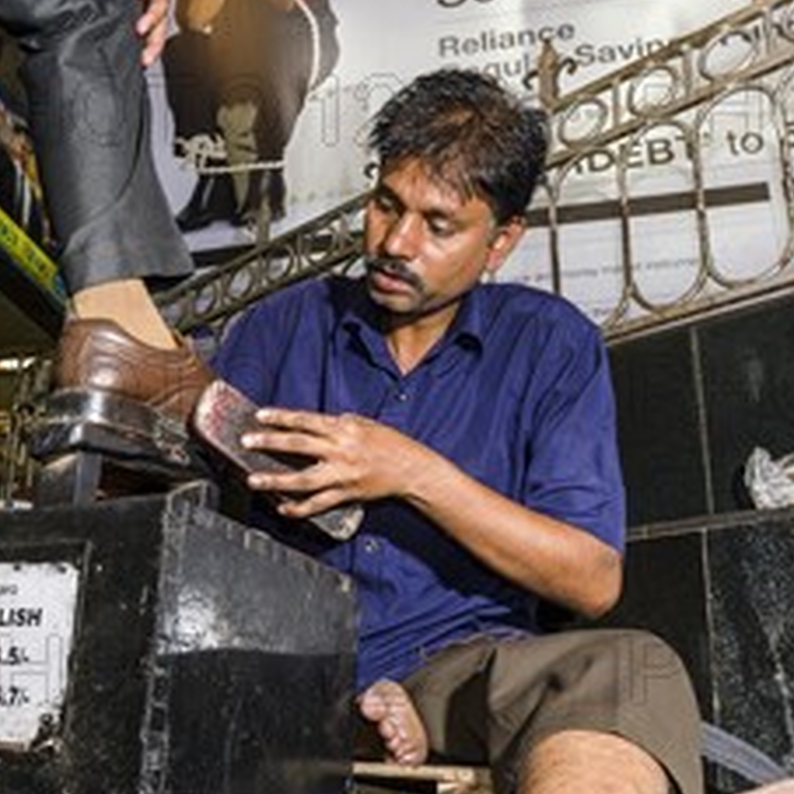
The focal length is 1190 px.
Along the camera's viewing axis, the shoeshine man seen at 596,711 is 959 millimetres out.
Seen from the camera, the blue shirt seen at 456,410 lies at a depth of 1321 millimetres.
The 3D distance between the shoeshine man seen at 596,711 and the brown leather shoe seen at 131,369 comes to 471 millimetres.
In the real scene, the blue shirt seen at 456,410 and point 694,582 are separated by 517 millimetres, point to point.
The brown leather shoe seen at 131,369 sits 991 millimetres from the camera.
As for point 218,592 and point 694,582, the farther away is point 694,582.
